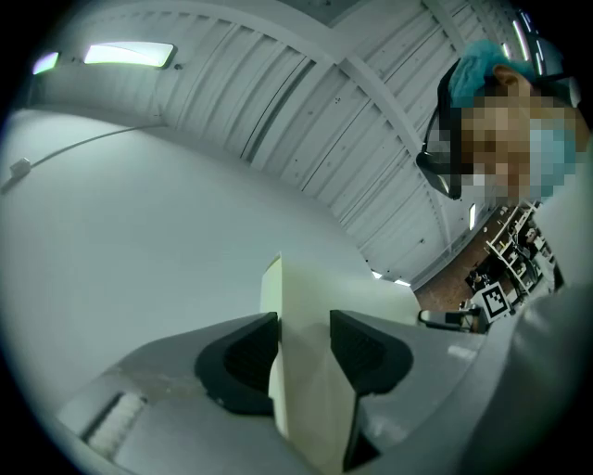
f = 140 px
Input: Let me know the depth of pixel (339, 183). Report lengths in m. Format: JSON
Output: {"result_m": 1.554}
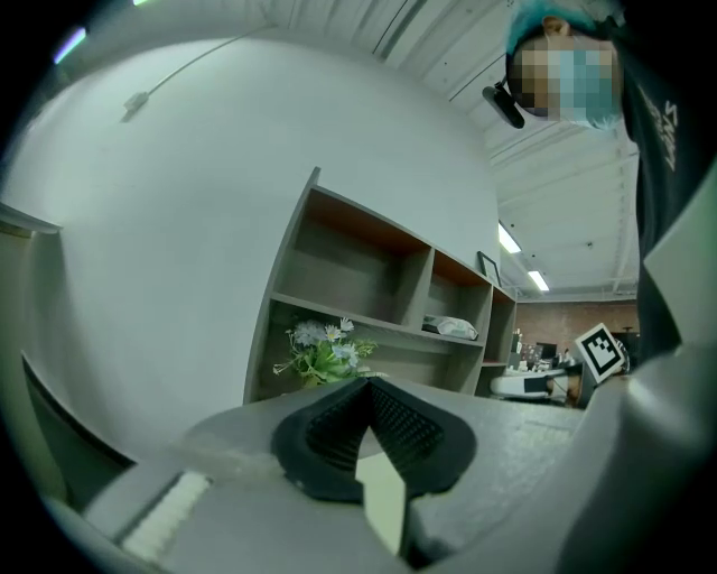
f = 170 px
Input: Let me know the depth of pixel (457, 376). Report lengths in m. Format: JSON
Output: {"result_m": 0.521}
